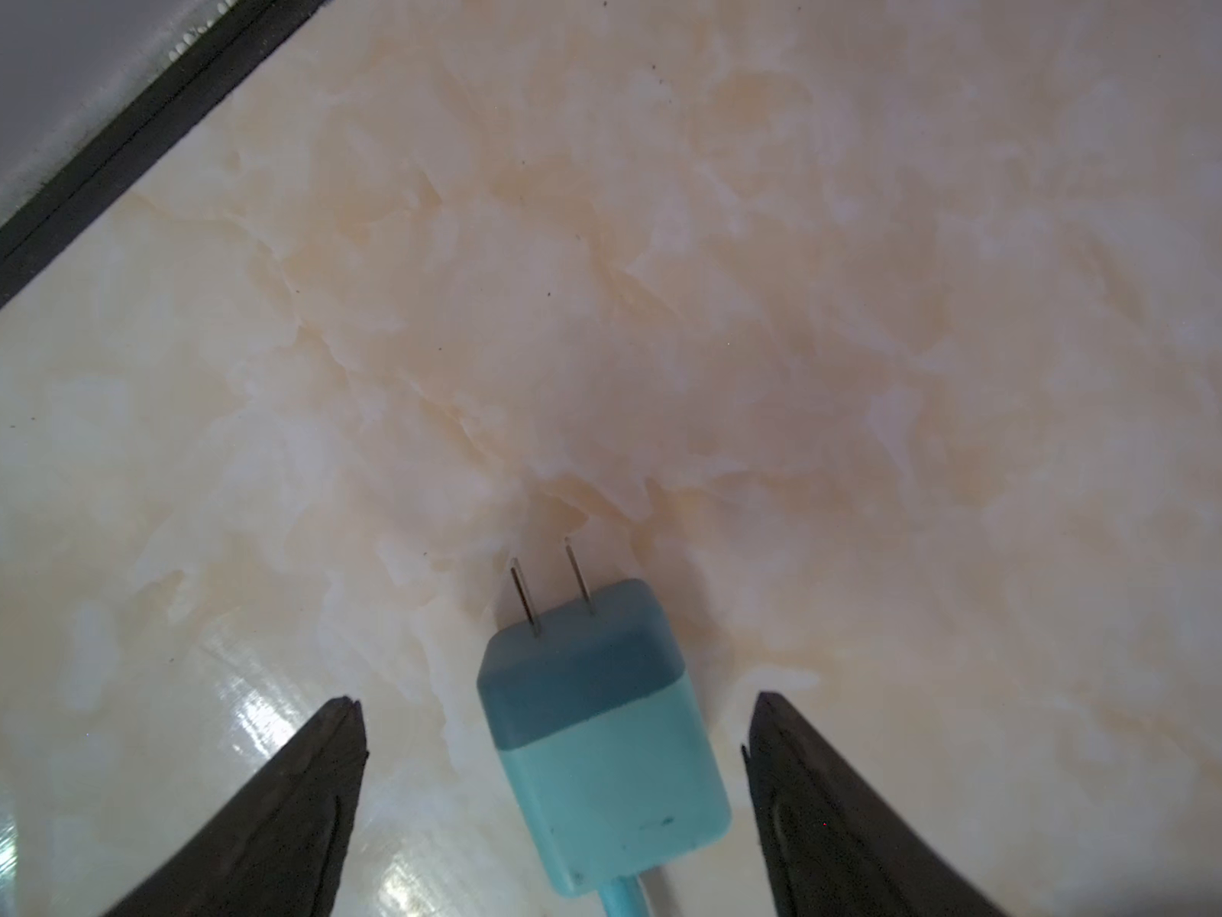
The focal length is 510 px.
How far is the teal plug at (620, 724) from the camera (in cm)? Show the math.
True size ≈ 4.2 cm
Edges: (502, 765), (696, 698)
Apparent size = √((696 - 502)² + (765 - 698)²) = 205 px
Depth = focal length · true size / apparent size = 510 · 4.2 / 205 = 10.4 cm
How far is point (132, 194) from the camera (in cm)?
13.2
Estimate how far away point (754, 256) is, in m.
0.129
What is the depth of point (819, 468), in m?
0.128
